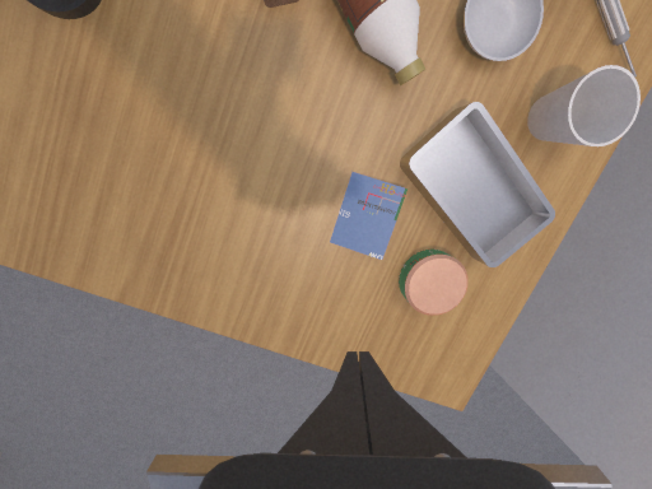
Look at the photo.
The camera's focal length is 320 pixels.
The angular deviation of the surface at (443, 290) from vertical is 90 degrees.
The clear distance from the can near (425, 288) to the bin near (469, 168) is 2.2 centimeters.
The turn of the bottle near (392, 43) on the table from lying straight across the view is 58 degrees.
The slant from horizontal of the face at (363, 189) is 14 degrees.
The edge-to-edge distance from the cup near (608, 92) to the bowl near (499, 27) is 5.8 centimeters.
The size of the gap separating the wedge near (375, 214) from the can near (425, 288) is 3.5 centimeters.
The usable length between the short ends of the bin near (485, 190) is 16.9 centimeters.
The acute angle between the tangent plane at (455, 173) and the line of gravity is 90 degrees.
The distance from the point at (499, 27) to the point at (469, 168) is 16.2 centimeters.
